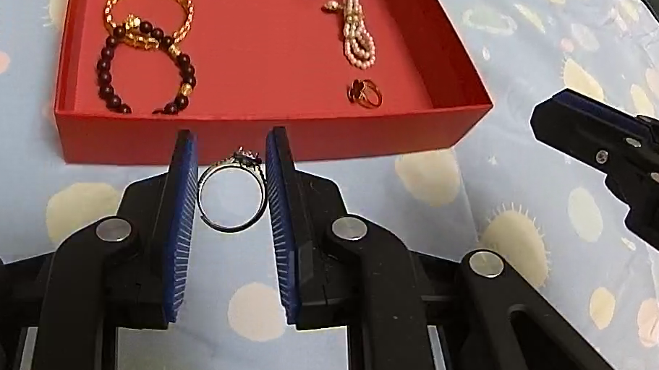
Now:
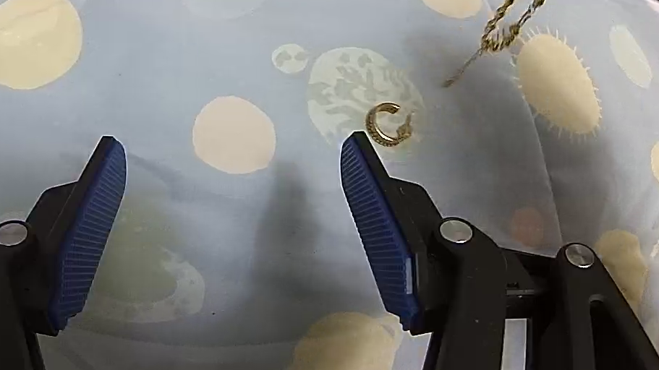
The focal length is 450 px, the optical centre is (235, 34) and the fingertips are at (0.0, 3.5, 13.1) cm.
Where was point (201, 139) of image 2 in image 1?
[233, 315]
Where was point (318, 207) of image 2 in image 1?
[318, 362]
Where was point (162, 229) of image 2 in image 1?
out of view
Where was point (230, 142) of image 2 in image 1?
[255, 318]
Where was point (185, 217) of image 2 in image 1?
out of view
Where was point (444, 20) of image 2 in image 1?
[426, 209]
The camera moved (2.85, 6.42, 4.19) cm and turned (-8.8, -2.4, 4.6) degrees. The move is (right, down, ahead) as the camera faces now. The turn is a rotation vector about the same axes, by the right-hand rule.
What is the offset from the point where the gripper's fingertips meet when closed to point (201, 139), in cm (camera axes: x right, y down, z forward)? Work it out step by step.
Same point in image 1: (233, 315)
Lens distortion: too large to triangulate
Depth by eye ~ 15.4 cm
Right of the camera = (x - centre x) * depth / focal length = (201 - 235) * 15.4 / 450 = -1.2 cm
Down from the camera = (y - centre y) * depth / focal length = (139 - 34) * 15.4 / 450 = 3.6 cm
From the fingertips = (right, down, depth) - fingertips = (-1.2, 3.6, 15.4) - (0.0, 3.5, 13.1) = (-1.2, 0.1, 2.3) cm
Between the fingers? no
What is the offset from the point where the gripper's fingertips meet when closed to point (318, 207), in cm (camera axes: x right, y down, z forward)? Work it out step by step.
Same point in image 1: (318, 362)
Lens distortion: too large to triangulate
Depth by eye ~ 14.4 cm
Right of the camera ~ 2.8 cm
Down from the camera ~ 5.9 cm
From the fingertips = (right, down, depth) - fingertips = (2.8, 5.9, 14.4) - (0.0, 3.5, 13.1) = (2.8, 2.4, 1.3) cm
Between the fingers? no
